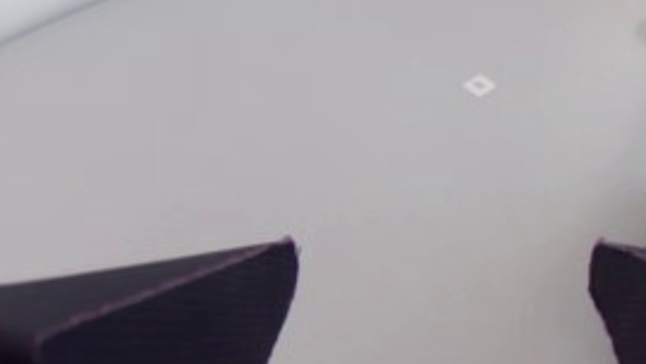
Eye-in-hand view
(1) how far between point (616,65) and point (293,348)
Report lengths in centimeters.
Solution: approximately 29 centimeters
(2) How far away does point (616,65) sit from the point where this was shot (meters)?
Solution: approximately 0.34 meters
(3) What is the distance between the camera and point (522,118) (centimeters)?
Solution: approximately 31 centimeters
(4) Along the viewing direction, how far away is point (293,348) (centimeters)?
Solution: approximately 22 centimeters
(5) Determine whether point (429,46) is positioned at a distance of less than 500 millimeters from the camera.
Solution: yes
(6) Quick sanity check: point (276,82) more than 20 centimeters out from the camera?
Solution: yes
